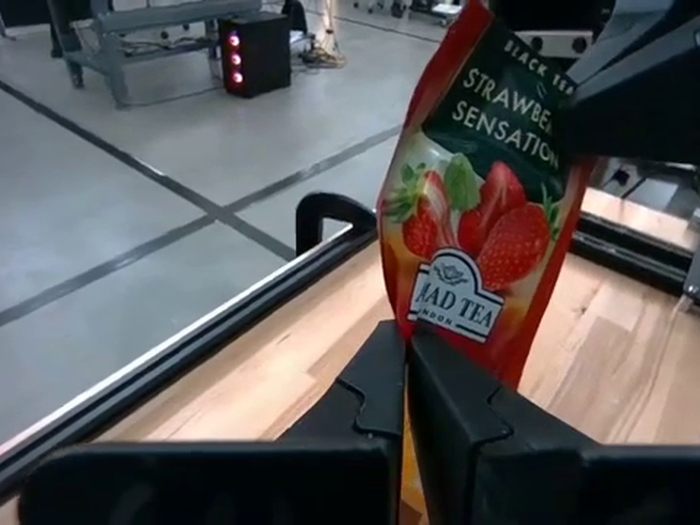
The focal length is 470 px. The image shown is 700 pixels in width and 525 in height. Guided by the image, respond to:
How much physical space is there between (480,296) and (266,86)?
3.63 m

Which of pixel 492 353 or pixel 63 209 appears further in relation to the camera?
pixel 63 209

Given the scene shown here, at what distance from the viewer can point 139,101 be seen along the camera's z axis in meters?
3.20

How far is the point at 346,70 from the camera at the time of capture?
402.3 cm

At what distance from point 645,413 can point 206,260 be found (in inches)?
67.86

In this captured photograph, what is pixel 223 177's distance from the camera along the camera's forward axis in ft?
8.03

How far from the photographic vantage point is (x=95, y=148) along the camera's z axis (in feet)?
8.68

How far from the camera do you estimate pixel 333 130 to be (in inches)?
117.81

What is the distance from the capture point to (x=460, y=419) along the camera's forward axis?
0.07m

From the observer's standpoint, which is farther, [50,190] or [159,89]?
[159,89]

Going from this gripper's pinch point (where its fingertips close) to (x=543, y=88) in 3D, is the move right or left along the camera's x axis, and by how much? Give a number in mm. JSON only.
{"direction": "right", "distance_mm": 28}

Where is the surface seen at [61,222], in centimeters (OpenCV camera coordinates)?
(-123.4, -17.2, 206.6)

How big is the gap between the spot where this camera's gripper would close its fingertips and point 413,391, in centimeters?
2.0

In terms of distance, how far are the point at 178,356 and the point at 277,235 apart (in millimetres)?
1683

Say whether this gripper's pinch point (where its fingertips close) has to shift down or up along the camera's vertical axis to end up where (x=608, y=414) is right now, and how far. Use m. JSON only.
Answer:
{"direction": "down", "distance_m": 0.102}

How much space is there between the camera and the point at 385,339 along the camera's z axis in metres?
0.10

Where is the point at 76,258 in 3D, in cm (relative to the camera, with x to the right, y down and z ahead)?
(-106.0, -1.4, 186.8)

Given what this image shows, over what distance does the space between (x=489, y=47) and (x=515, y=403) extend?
0.242 feet

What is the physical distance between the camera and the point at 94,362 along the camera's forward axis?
146.0 cm

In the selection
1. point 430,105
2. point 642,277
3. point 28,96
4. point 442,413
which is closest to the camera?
point 442,413

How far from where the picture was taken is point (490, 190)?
0.10 metres

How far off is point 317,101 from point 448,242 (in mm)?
3515

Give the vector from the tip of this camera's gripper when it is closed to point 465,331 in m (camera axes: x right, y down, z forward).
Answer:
(0.013, -0.004, 0.000)

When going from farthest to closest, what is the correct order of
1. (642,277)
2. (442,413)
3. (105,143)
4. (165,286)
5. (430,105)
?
(105,143), (165,286), (642,277), (430,105), (442,413)

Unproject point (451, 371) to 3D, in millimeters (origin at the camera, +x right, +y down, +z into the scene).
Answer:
(17, 19, 80)

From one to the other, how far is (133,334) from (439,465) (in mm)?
1659
